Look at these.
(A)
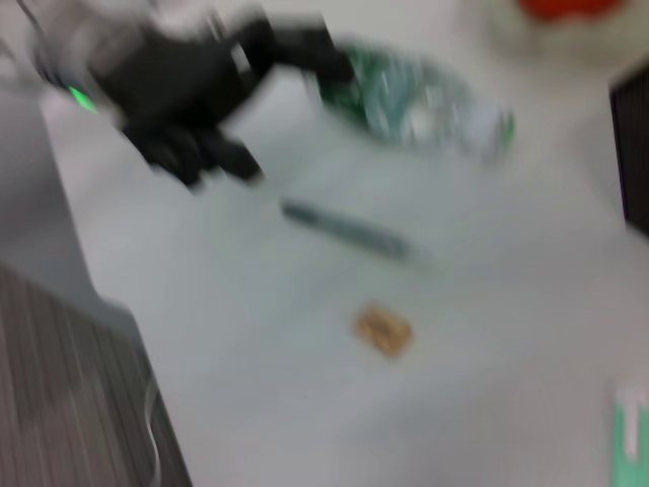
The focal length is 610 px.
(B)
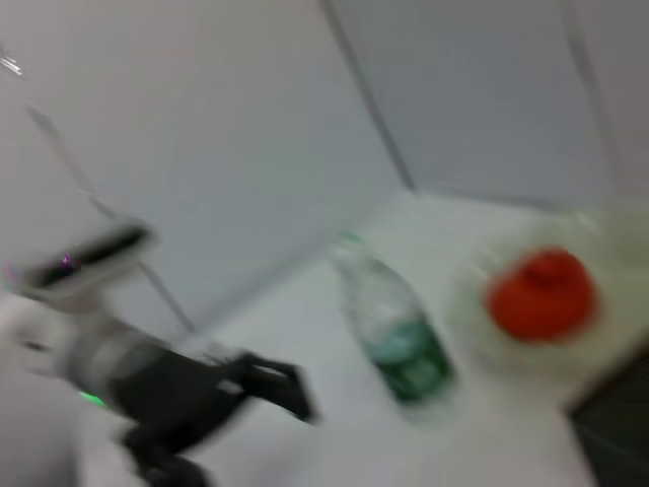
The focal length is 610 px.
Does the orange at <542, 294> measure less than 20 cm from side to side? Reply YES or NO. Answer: YES
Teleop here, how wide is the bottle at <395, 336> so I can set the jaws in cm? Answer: 5.7 cm
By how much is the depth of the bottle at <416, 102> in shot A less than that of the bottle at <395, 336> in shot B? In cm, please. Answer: 8.4 cm
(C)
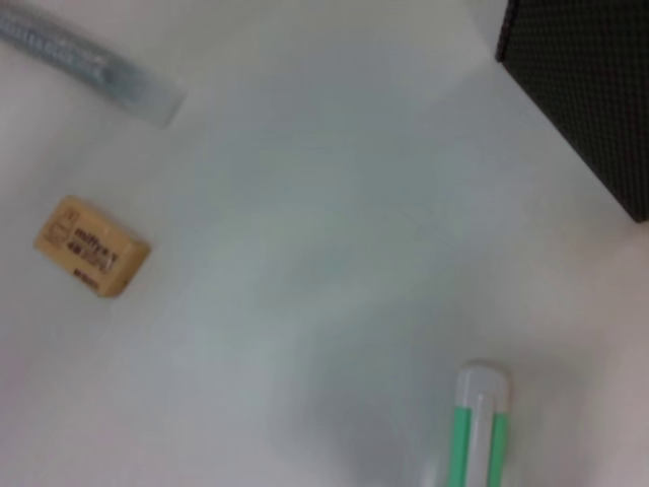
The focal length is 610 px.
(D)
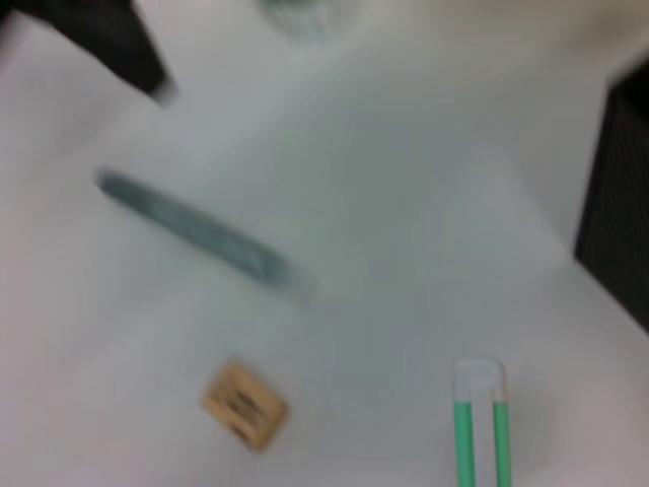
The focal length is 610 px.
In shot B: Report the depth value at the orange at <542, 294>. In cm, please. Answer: 51.0 cm
